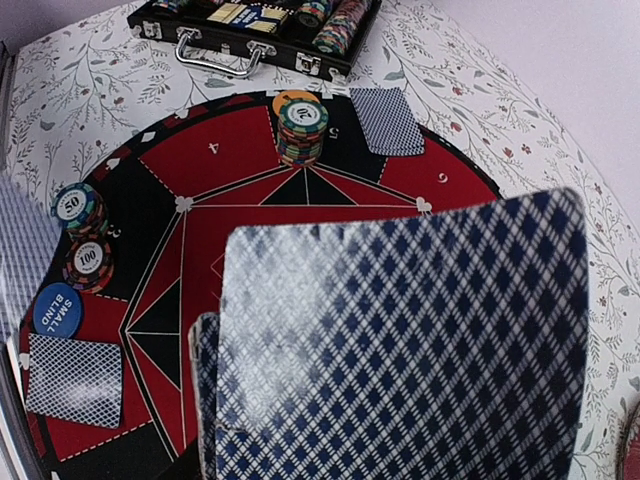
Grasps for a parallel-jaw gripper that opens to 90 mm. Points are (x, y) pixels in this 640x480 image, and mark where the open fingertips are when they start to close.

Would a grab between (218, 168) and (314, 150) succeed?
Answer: No

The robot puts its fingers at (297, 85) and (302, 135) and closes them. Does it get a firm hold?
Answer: No

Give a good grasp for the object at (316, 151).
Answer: [[264, 133], [333, 144]]

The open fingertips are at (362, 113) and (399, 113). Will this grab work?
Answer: No

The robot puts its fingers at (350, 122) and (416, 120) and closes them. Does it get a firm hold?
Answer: Yes

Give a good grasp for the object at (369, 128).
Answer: [[347, 120], [418, 121]]

